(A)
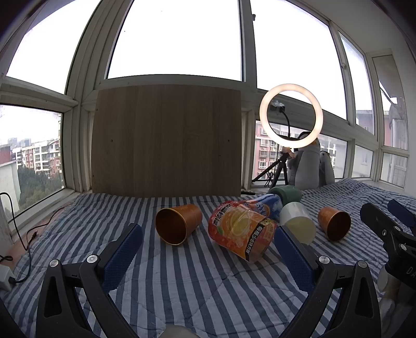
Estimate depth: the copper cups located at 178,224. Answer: That's 321 mm.
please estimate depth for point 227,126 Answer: 544 mm.
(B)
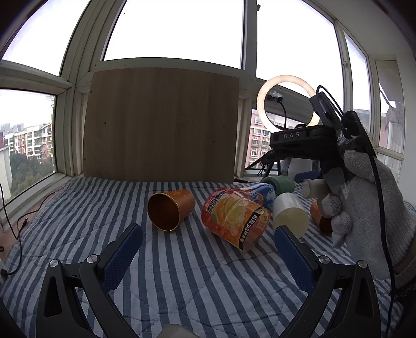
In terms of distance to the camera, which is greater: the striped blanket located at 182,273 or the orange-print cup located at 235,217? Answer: The farther one is the orange-print cup.
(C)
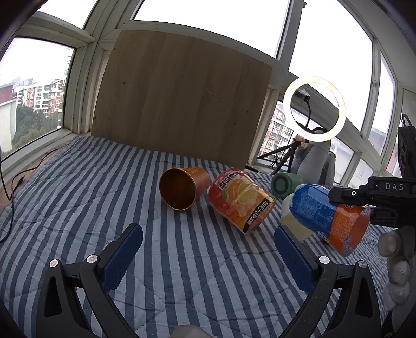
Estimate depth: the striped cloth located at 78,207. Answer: It's 182 mm away.
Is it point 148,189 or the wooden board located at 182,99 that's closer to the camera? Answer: Point 148,189 is closest.
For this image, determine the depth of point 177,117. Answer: Around 454 mm.
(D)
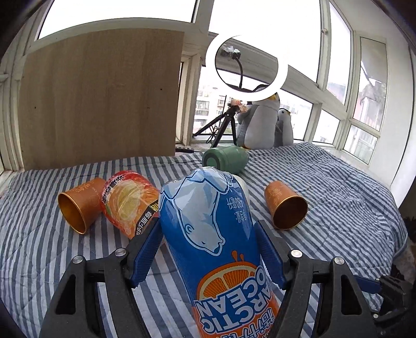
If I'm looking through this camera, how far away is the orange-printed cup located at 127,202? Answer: About 171 mm from the camera.
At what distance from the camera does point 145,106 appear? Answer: Looks like 388 mm.
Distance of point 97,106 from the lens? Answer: 321 mm or so.
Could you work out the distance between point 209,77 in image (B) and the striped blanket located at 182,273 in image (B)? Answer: 567 mm or so.
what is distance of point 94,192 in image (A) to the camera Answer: Around 468 mm.
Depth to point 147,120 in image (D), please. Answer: 408 mm from the camera.
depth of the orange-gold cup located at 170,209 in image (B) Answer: Maybe 316 mm.
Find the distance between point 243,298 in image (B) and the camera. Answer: It's roughly 151 mm from the lens.
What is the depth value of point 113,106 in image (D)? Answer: 345 mm or so.
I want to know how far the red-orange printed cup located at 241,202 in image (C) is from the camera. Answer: Estimated at 235 mm.
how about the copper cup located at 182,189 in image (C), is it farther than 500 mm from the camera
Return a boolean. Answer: false
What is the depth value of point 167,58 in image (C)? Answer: 378 mm from the camera.
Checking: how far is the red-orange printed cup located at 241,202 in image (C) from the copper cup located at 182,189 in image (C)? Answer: approx 121 mm
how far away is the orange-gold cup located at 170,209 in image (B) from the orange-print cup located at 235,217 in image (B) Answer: Straight line: 144 mm.
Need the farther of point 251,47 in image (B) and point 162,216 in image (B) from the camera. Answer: I'd go with point 251,47 in image (B).
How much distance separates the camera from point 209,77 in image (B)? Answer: 487 mm or so.
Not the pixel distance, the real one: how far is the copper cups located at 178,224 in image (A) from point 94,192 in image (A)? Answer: Just about 380 mm.
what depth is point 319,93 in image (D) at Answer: It's roughly 742 mm from the lens.
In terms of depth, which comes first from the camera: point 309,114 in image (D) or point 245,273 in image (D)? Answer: Point 245,273 in image (D) is nearer.
